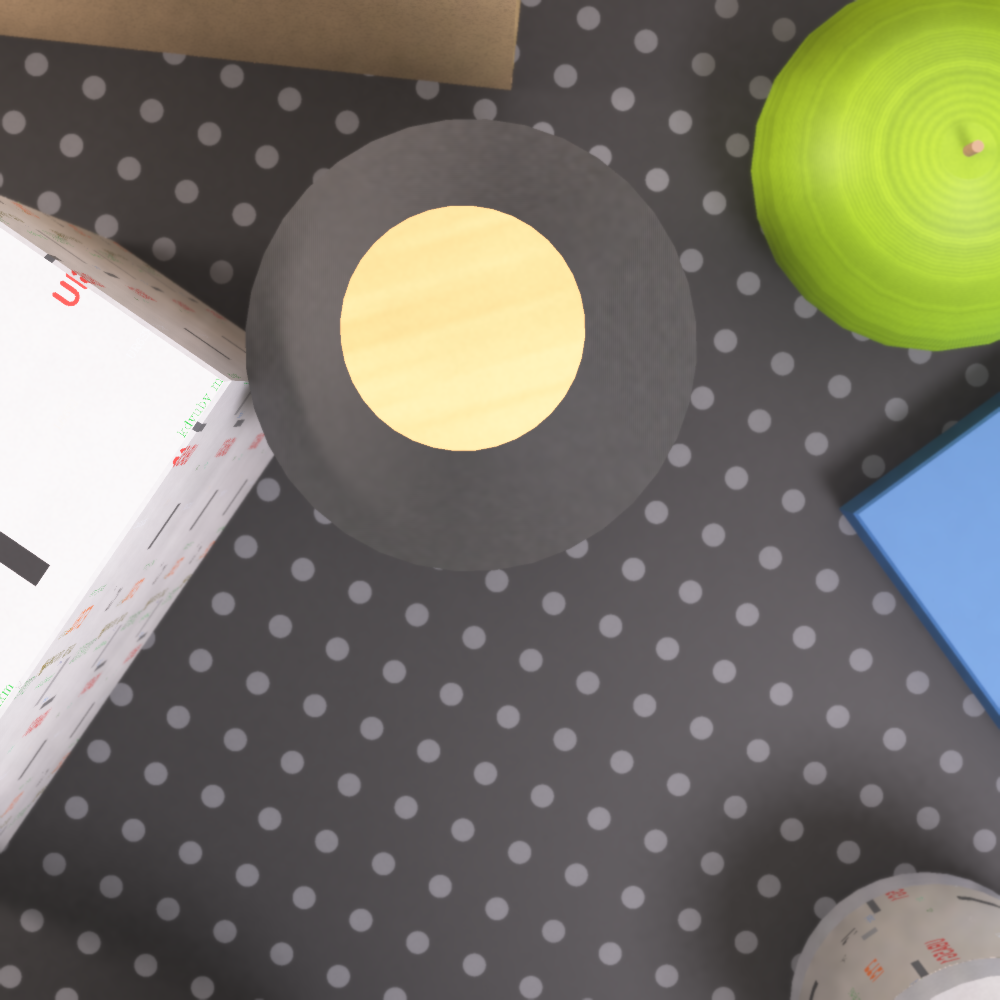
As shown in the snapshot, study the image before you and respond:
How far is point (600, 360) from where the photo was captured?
1.255ft

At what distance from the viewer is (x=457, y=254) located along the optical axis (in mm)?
308

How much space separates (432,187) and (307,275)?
25mm

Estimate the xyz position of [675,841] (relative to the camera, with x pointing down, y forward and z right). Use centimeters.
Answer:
(8.3, 61.4, 4.3)

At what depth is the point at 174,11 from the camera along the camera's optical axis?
53.2 cm

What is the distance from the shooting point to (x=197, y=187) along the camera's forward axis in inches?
23.91

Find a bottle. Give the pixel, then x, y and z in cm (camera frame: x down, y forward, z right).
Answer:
(471, 345), at (-1.9, 30.9, -0.3)

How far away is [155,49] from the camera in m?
0.60

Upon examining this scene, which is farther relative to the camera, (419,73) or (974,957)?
(419,73)

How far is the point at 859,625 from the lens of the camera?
0.61 meters

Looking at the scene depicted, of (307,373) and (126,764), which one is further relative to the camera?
(126,764)

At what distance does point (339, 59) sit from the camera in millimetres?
583

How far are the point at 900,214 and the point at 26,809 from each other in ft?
0.81

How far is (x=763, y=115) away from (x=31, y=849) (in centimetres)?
24.9

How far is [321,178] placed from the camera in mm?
421

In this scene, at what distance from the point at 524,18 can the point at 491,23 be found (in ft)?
0.35

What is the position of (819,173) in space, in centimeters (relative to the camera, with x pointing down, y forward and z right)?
(-7.0, 54.2, 6.9)

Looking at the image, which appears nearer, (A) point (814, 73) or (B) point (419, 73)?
(A) point (814, 73)
